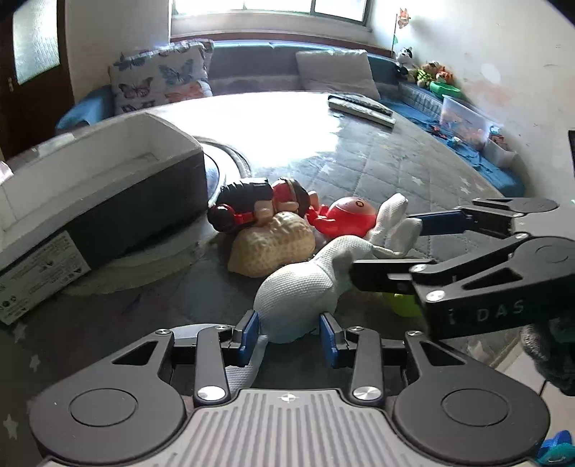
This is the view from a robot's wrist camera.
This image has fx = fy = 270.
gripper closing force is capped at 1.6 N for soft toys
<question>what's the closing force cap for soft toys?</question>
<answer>1.6 N</answer>
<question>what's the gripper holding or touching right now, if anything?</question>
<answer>a white plush toy</answer>
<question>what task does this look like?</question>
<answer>picking up or sorting soft toys</answer>
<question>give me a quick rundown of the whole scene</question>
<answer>A black gripper reaches in from the right over a dark table with a pile of small soft toys and a black game controller in front. An open box with a white inside sits on the left. Behind the table there's a bench with cushions, plus a clear plastic bin and some more toys on the right.</answer>
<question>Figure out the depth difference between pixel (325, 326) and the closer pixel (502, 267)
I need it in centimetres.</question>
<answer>4 cm</answer>
